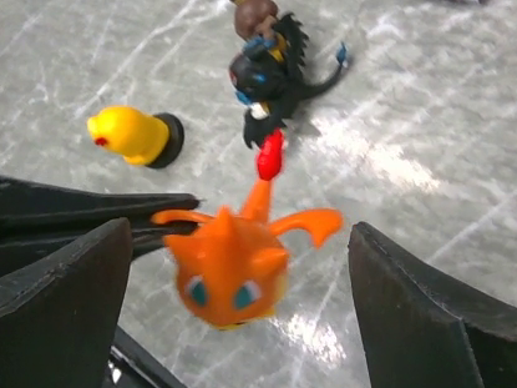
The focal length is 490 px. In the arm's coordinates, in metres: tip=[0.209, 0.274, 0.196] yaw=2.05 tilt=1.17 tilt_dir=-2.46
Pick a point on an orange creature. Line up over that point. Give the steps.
Orange creature: pixel (232, 280)
Spot straight below the gripper: (245, 235)
Gap right in the image ≈ -0.006 m
Gap up in the image ≈ -0.014 m
Image right, in the arm's axes = (cos(yaw), sin(yaw)) = (cos(2.05), sin(2.05)) = (-0.461, 0.887)
Image up, in the arm's axes = (-sin(yaw), cos(yaw)) = (-0.887, -0.461)
Move = gap right × image right + gap up × image up = -0.006 × (-0.461, 0.887) + (-0.014) × (-0.887, -0.461) = (0.015, 0.001) m
Goal = tip + move = (0.209, 0.274) + (0.015, 0.001) = (0.224, 0.275) m
Length of the move = √(0.015² + 0.001²) = 0.015 m
Lined up before the move (within 0.02 m)? 0.015 < 0.02, so yes
